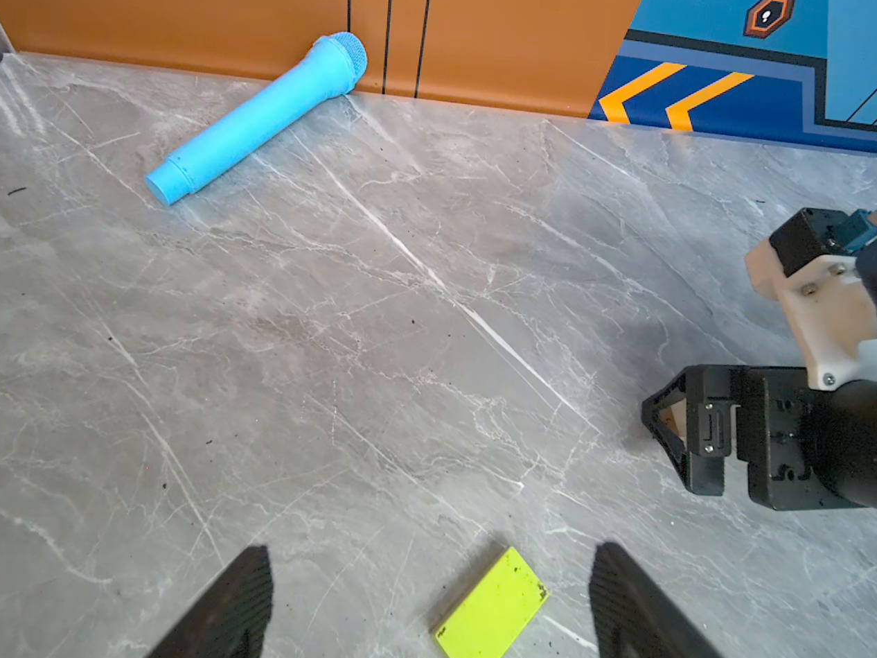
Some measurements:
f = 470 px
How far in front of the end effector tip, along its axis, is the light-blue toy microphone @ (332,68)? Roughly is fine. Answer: I'd say 16 inches.
